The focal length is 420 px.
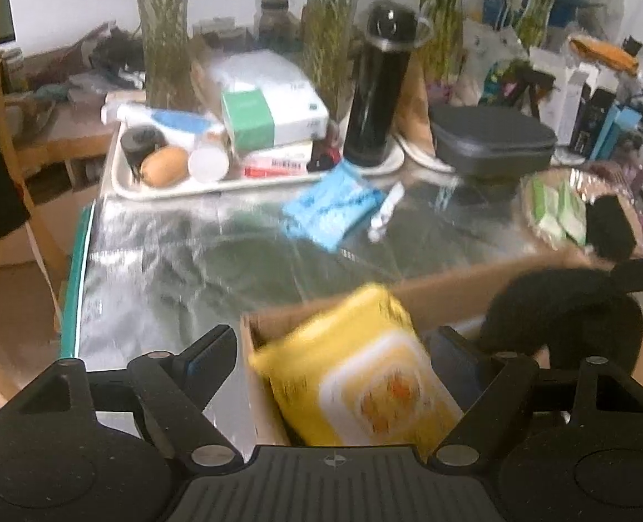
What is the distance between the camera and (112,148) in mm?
569

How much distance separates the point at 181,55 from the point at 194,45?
5.8 centimetres

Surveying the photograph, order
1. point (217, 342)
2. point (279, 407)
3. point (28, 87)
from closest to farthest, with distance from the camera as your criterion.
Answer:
point (217, 342) < point (279, 407) < point (28, 87)

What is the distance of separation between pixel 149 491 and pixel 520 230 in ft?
1.945

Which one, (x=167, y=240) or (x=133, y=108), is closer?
(x=167, y=240)

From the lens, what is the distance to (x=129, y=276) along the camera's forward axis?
42.4 centimetres

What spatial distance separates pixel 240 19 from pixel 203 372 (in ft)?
3.580

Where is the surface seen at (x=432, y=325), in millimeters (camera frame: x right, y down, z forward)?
(75, 45, 273)

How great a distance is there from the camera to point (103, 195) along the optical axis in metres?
0.501

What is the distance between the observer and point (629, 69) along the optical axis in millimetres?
685

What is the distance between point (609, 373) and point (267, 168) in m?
0.520

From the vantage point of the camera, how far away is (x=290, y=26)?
2.828 feet

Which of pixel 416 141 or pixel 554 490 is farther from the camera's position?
pixel 416 141

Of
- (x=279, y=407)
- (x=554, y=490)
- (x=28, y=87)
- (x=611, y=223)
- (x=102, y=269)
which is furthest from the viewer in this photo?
(x=28, y=87)

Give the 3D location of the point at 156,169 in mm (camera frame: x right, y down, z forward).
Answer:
(-212, -115, 490)

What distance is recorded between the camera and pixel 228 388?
13.90 inches

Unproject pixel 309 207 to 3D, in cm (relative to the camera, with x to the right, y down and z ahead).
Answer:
(-1.5, -6.5, 50.0)

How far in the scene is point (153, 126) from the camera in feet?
1.754

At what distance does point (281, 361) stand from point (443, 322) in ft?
0.437

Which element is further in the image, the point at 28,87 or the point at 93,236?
the point at 28,87

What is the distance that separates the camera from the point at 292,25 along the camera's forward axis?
0.865 m

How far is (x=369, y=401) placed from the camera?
180mm

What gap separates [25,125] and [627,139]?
1240 millimetres
